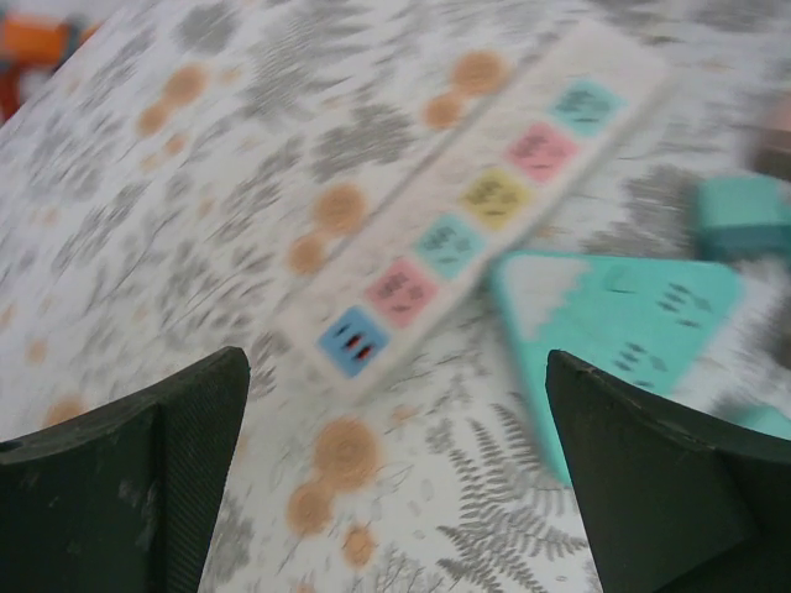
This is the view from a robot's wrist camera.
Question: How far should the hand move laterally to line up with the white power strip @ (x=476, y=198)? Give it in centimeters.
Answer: right: 5.1

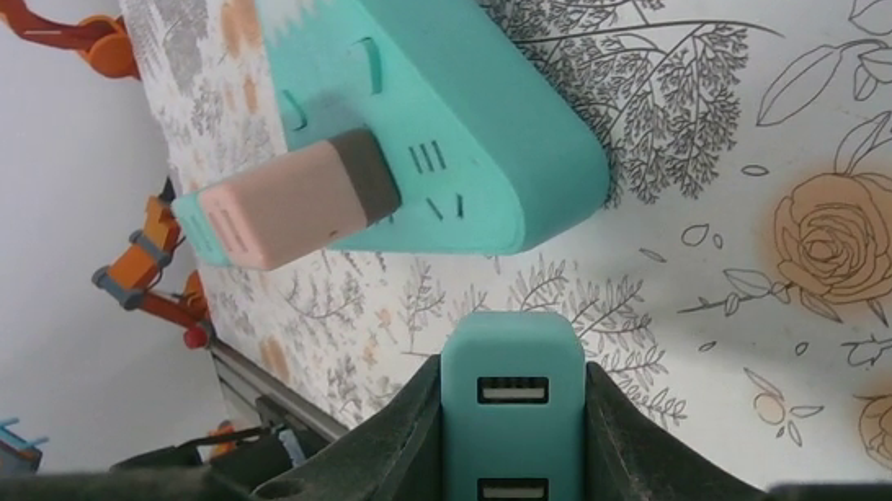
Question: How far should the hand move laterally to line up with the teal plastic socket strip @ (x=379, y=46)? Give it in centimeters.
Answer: left: 3.6

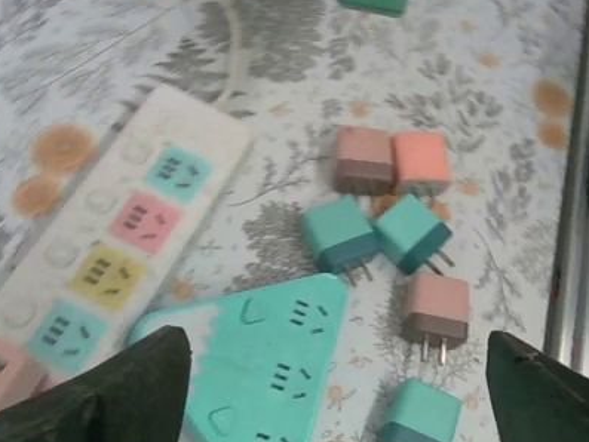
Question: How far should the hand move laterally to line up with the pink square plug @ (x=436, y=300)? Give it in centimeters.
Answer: right: 6.8

